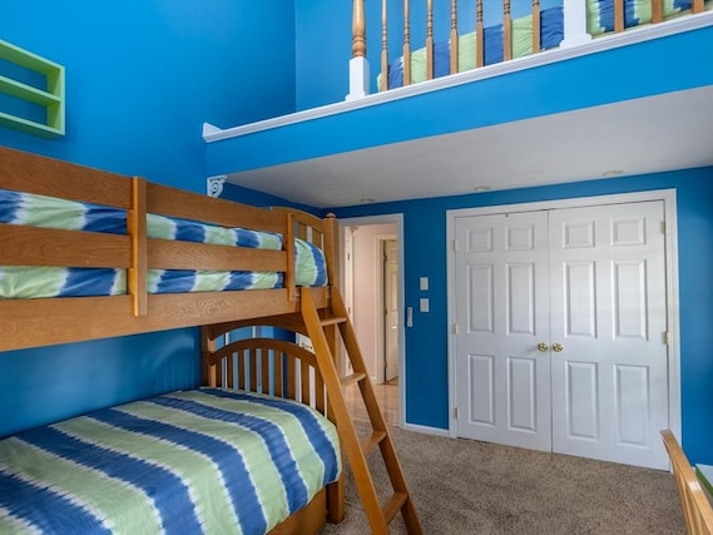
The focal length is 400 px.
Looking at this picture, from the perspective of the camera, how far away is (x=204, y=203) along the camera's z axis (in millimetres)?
1532

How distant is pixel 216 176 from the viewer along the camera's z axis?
2.78 metres

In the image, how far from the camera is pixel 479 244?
11.0 feet

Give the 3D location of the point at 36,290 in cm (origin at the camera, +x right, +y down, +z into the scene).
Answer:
(-82, 6, 106)

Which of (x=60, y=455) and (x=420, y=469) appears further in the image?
(x=420, y=469)

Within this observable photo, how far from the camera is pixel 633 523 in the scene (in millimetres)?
2199

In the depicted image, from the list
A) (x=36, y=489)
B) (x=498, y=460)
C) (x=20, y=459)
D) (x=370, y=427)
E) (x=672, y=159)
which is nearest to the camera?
(x=36, y=489)

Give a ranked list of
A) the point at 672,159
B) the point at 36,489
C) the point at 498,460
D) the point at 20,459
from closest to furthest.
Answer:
the point at 36,489 < the point at 20,459 < the point at 672,159 < the point at 498,460

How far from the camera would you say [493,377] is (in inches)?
130

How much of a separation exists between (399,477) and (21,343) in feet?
5.73

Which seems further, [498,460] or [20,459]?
[498,460]

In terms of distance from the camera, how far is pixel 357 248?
5.27 m

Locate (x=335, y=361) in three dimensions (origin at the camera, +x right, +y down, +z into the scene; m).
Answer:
(-0.11, 0.50, 2.15)

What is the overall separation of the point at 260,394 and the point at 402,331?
151 cm

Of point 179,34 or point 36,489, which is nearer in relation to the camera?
point 36,489

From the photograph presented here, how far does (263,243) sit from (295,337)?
79.5 inches

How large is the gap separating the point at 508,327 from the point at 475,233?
0.81m

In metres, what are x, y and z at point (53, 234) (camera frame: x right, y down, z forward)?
(-0.78, -0.08, 1.05)

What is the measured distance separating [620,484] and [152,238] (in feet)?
10.1

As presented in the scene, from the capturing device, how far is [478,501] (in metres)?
2.42

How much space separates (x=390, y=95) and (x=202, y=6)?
1729 millimetres

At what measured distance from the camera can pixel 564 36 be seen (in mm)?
1832

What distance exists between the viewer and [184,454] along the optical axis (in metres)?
1.62
